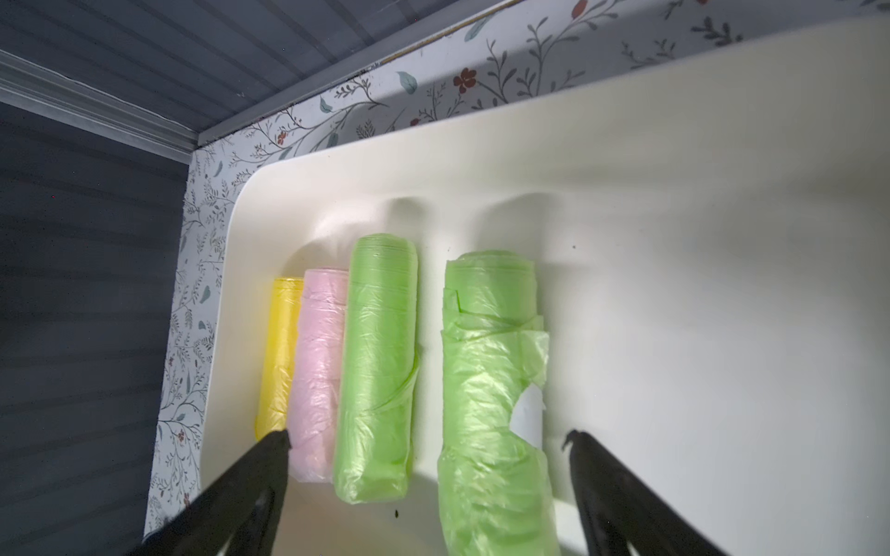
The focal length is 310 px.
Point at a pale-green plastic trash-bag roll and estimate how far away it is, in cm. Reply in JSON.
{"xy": [372, 454], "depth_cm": 18.7}
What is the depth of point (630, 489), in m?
0.069
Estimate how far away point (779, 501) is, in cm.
12.7
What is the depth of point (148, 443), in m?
0.522
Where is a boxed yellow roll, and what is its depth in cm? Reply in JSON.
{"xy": [289, 286], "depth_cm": 25.2}
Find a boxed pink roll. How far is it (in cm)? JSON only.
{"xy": [313, 404], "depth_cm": 21.6}
